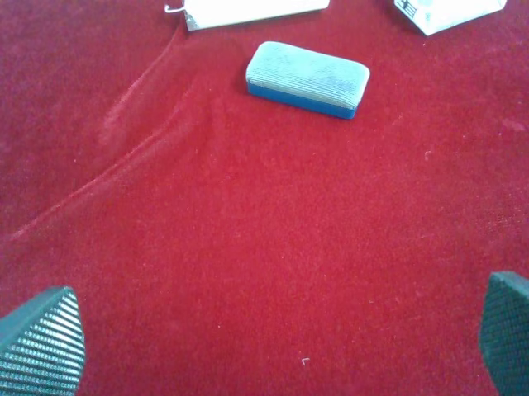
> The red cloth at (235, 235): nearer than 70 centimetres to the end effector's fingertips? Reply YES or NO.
YES
